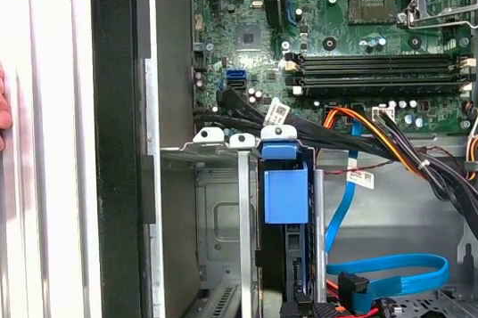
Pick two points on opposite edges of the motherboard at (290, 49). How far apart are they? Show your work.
Physical span ≈ 24.4 cm
Endpoints: (193, 49), (471, 49)
Span in pixels = 471 − 193 = 278 px
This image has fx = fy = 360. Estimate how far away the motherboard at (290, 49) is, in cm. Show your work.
Depth = focal length × physical span / span in pixels = 360 × 24.4 / 278 = 31.6 cm
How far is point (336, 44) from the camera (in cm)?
31.1
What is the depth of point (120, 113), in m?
0.157
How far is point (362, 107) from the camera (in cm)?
29.1
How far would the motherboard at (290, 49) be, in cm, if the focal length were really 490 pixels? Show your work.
Depth = focal length × physical span / span in pixels = 490 × 24.4 / 278 = 43.0 cm
